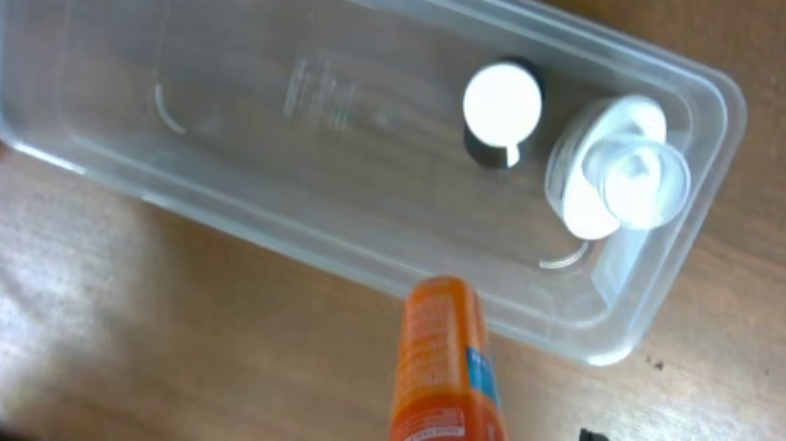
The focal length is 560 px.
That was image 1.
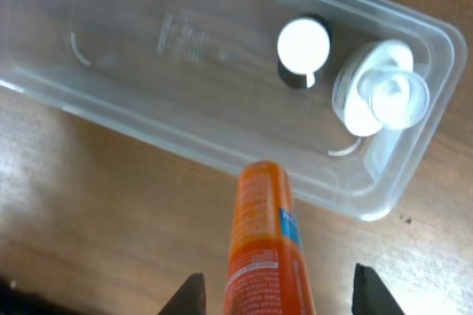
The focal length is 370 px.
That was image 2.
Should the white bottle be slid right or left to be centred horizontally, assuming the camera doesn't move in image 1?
left
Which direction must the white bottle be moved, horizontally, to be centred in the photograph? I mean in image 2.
left
